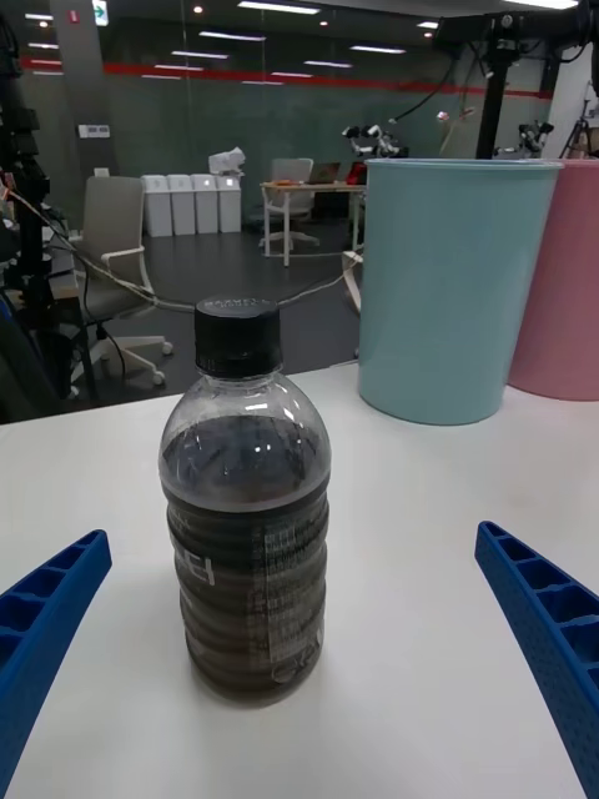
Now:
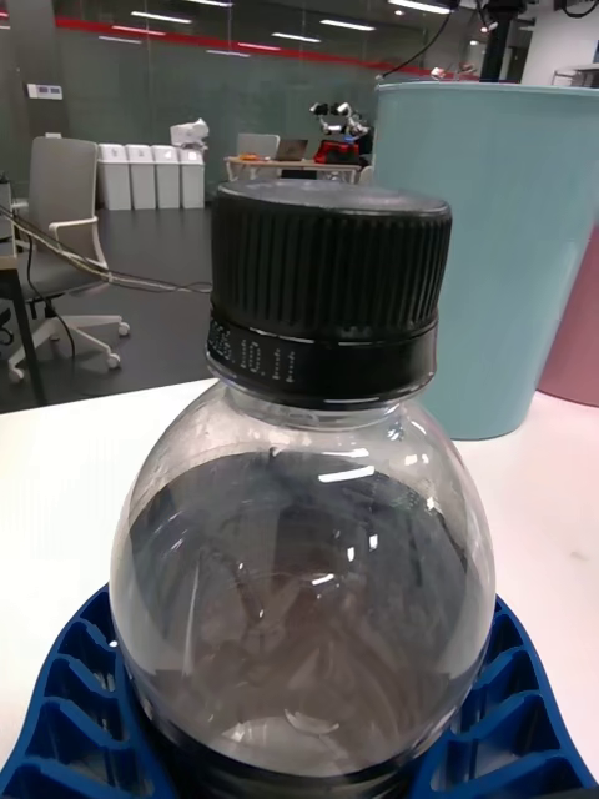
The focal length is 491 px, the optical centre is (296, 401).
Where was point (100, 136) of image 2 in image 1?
[144, 168]
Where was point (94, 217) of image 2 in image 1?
[141, 247]
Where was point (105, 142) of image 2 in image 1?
[148, 174]
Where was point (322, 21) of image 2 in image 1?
[351, 48]
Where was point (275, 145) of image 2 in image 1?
[308, 169]
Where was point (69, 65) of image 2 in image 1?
[116, 105]
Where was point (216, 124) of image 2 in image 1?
[252, 150]
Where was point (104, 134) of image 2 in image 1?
[147, 166]
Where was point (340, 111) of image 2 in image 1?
[370, 133]
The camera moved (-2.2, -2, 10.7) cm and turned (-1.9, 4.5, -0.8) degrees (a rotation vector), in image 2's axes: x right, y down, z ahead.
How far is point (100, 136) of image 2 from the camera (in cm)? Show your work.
In image 1: (144, 168)
Lens distortion: small
Corrected for the turn = (144, 168) rotated by (1.9, -4.5, 0.8) degrees = (101, 138)
Parallax in y = 138 − 136 = 2 px, too small to triangulate
Depth ≈ 567.7 cm
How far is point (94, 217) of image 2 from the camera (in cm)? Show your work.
In image 1: (141, 247)
Lens distortion: small
Corrected for the turn = (141, 247) rotated by (1.9, -4.5, 0.8) degrees = (98, 222)
Parallax in y = 222 − 217 = 5 px, too small to triangulate
Depth ≈ 207.5 cm
